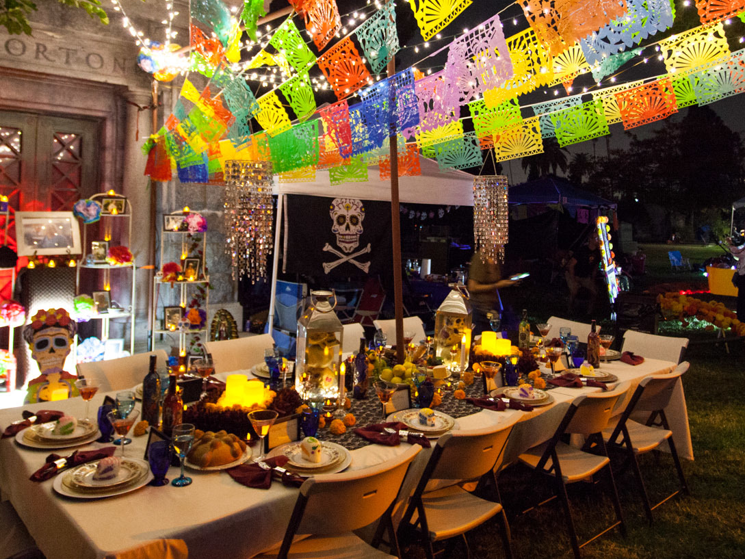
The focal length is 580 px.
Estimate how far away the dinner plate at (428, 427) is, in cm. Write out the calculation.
Edges: (388, 416), (455, 426)
Actual size ≈ 32.7 cm
Size in the image = sqrt((455 - 388)^2 + (426 - 416)^2) = 68 px
Distance = focal length * actual size / size in the image = 580 * 32.7 / 68 = 278.9 cm
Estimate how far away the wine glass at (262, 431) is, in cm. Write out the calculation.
Edges: (275, 411), (263, 453)
Actual size ≈ 20.4 cm
Size in the image = sqrt((275 - 263)^2 + (453 - 411)^2) = 44 px
Distance = focal length * actual size / size in the image = 580 * 20.4 / 44 = 268.9 cm
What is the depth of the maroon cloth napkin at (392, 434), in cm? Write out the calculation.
Edges: (353, 431), (424, 435)
Actual size ≈ 32.6 cm
Size in the image = sqrt((424 - 353)^2 + (435 - 431)^2) = 71 px
Distance = focal length * actual size / size in the image = 580 * 32.6 / 71 = 266.3 cm
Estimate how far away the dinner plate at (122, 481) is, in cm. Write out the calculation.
Edges: (55, 484), (150, 471)
Actual size ≈ 35.9 cm
Size in the image = sqrt((150 - 55)^2 + (484 - 471)^2) = 96 px
Distance = focal length * actual size / size in the image = 580 * 35.9 / 96 = 216.9 cm
